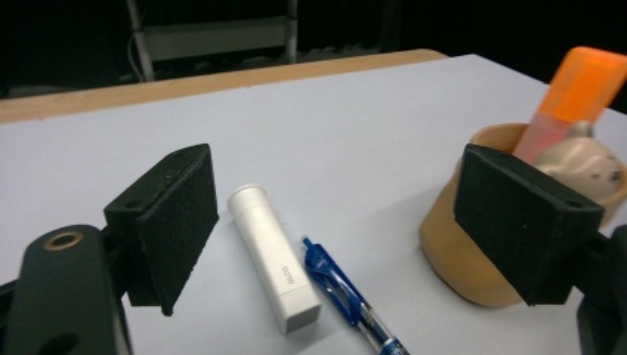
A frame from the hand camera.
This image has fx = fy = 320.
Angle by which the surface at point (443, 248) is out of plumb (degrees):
10
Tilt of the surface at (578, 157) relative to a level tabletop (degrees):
29
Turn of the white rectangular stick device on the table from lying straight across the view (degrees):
62
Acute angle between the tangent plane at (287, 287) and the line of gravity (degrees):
83
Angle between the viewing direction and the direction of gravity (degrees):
51
